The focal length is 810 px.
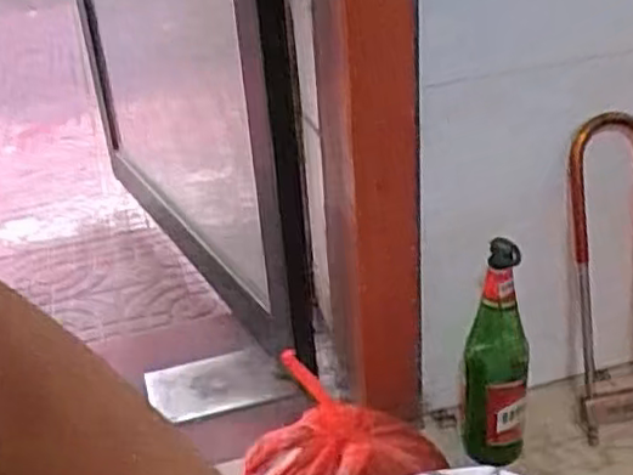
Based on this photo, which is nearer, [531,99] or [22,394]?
[22,394]

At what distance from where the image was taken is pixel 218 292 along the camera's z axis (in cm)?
129.9

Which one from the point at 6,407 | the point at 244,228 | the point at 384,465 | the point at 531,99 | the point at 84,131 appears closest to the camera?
the point at 6,407

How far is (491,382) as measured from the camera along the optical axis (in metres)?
0.914

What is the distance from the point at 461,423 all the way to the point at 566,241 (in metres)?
0.262

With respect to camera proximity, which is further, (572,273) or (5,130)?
(5,130)

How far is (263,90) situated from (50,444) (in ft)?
2.399

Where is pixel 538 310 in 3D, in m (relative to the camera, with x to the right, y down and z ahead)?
(0.292, 0.096, 1.076)

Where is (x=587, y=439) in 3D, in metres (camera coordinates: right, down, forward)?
(0.319, 0.238, 0.968)

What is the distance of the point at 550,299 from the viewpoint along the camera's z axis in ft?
3.503

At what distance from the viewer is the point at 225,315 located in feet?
4.249

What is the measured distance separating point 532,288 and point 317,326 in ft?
0.957

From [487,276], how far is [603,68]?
31.1 centimetres

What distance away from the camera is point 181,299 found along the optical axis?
1380 mm

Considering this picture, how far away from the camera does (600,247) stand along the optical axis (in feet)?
3.601

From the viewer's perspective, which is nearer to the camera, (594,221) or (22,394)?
(22,394)

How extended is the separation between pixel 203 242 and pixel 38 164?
636mm

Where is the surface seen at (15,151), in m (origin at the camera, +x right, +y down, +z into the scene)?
(-0.684, -0.196, 1.805)

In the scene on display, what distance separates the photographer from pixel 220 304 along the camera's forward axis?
4.273ft

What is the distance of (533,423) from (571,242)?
229 mm

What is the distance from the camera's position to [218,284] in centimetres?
129.5

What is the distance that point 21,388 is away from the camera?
220 millimetres

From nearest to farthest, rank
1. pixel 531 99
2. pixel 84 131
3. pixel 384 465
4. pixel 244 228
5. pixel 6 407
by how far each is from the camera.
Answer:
1. pixel 6 407
2. pixel 384 465
3. pixel 531 99
4. pixel 244 228
5. pixel 84 131
